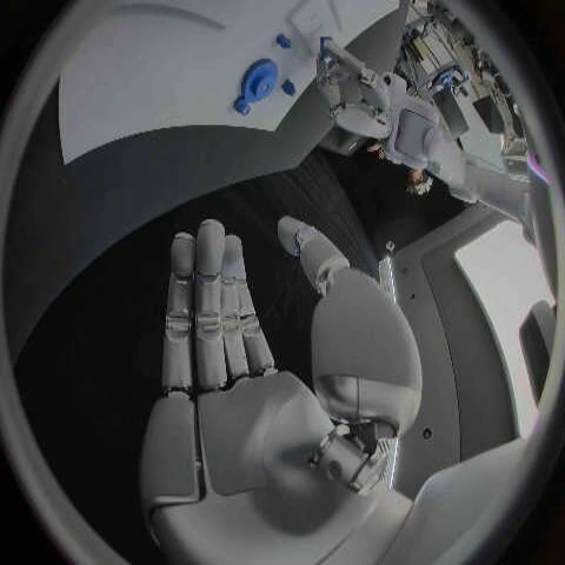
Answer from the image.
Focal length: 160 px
Which is farther out, the spot at pixel (336, 145) or the spot at pixel (271, 130)?
1. the spot at pixel (336, 145)
2. the spot at pixel (271, 130)
1
Please report the distance between the lens and the spot at pixel (389, 195).
1. 226.2 centimeters
2. 447.4 centimeters
3. 885.0 centimeters
1
How far is the spot at pixel (273, 113) from me, looking through this camera?
1. 10.7 centimeters
2. 6.9 centimeters
3. 16.7 centimeters
4. 25.9 centimeters
4
distance from the spot at pixel (273, 113) to the spot at pixel (336, 145)?
1. 228.3 centimeters
2. 128.5 centimeters
2
Pick the nearer of the spot at pixel (168, 150) and the spot at pixel (407, 272).
1. the spot at pixel (168, 150)
2. the spot at pixel (407, 272)
1
Find the depth of the spot at pixel (383, 185).
1. 119.9 centimeters
2. 222.4 centimeters
2
Between the spot at pixel (168, 150) and the spot at pixel (407, 272), how far is it?
1. 317.7 centimeters
2. 153.6 centimeters
1
